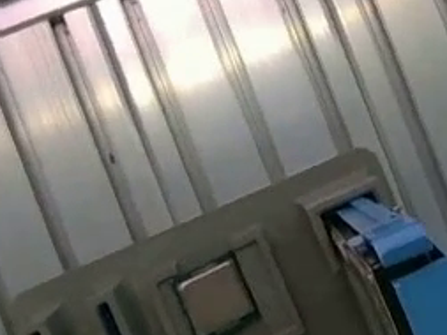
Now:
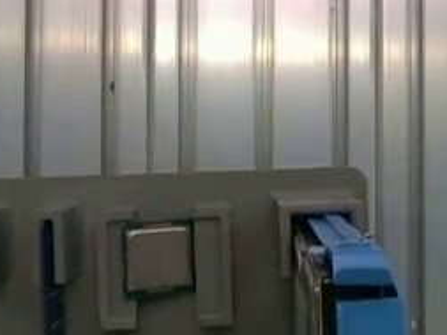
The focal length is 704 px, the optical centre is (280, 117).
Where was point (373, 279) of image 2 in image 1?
[416, 249]
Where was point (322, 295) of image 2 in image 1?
[376, 280]
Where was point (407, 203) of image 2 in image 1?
[420, 160]
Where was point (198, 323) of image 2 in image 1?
out of view
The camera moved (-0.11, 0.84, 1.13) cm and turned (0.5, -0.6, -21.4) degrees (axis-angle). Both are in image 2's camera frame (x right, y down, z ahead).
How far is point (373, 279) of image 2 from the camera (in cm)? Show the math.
Same point in image 1: (416, 249)
Lens distortion: small
With the camera's turn undone = (416, 249) rotated by (-0.5, 0.6, 21.4) degrees = (365, 298)
Disparity in y = 298 − 279 = 19 px
Pixels from centre = 298 − 117 = 181 px
Depth = (focal length × move down − pixels from centre × move ahead) ÷ disparity = (704 × 0.84 − 181 × 1.13) ÷ 19 = (591.36 − 204.53) ÷ 19 = 386.83 ÷ 19 = 20.4 cm
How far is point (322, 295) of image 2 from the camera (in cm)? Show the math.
Same point in image 1: (376, 280)
Lens distortion: small
With the camera's turn undone = (376, 280) rotated by (-0.5, 0.6, 21.4) degrees = (316, 312)
Disparity in y = 312 − 295 = 17 px
Pixels from centre = 312 − 117 = 195 px
Depth = (focal length × move down − pixels from centre × move ahead) ÷ disparity = (704 × 0.84 − 195 × 1.13) ÷ 17 = (591.36 − 220.35) ÷ 17 = 371.01 ÷ 17 = 21.8 cm
